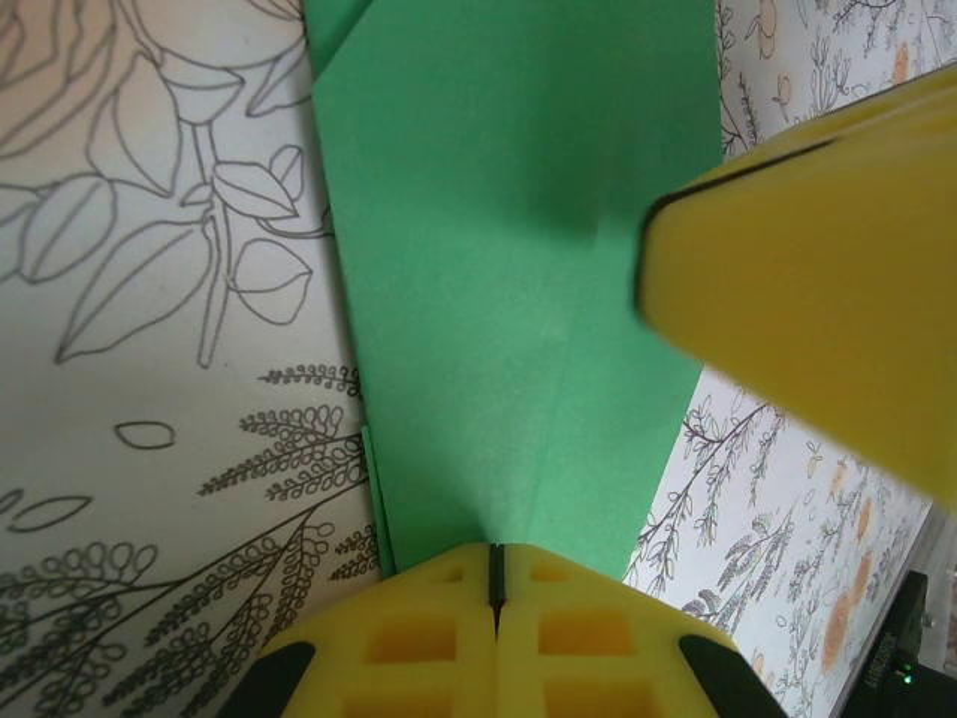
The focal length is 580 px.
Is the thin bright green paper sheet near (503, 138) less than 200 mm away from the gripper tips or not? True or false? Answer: True
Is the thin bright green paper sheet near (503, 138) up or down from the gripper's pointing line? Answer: Up
